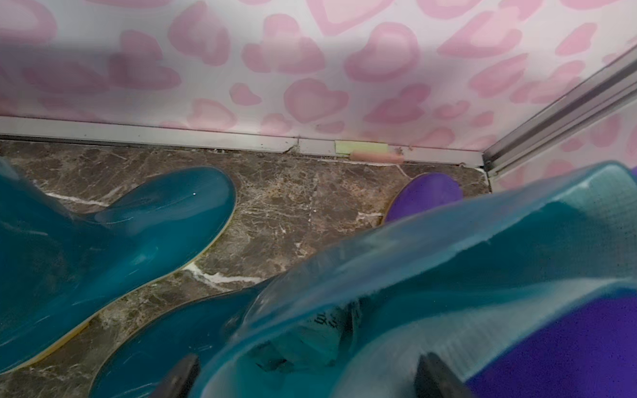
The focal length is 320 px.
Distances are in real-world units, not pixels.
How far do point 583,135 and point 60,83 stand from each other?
0.582 meters

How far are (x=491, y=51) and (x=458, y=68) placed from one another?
0.031m

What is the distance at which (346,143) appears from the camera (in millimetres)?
435

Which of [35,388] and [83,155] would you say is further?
[83,155]

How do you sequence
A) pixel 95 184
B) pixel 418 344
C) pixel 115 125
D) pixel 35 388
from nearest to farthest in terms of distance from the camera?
1. pixel 418 344
2. pixel 35 388
3. pixel 95 184
4. pixel 115 125

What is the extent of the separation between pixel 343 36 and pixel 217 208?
191 millimetres

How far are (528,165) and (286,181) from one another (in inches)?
13.46

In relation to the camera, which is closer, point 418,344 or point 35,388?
point 418,344

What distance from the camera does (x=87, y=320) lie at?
0.270m

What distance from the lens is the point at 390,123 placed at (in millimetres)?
413

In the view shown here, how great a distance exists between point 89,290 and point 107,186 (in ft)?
0.411

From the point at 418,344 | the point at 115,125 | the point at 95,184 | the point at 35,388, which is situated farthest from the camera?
the point at 115,125

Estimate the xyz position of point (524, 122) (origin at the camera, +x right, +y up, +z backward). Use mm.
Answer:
(270, 94, -432)

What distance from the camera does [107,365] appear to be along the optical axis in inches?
10.13

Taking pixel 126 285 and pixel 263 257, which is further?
pixel 263 257

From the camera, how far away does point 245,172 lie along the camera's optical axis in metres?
0.375

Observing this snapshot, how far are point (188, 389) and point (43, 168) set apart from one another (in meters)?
0.354

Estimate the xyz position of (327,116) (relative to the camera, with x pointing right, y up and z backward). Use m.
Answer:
(0.010, 0.094, -0.393)

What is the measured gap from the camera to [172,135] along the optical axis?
37.0cm

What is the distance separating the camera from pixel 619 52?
0.326m

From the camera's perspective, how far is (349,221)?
1.274 feet

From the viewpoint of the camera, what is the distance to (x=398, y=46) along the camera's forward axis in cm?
29.9

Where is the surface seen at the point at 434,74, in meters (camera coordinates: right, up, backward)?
(0.120, 0.121, -0.337)
